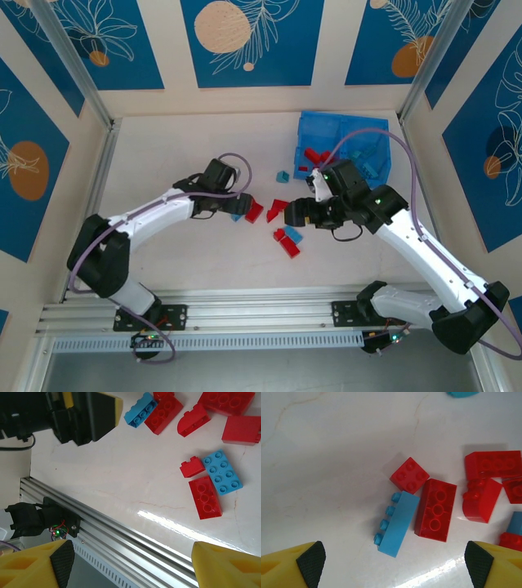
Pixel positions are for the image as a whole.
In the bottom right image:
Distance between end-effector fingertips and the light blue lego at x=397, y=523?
6.5 cm

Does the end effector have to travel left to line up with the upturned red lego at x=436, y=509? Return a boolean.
False

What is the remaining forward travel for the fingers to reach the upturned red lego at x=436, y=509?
7.9 cm

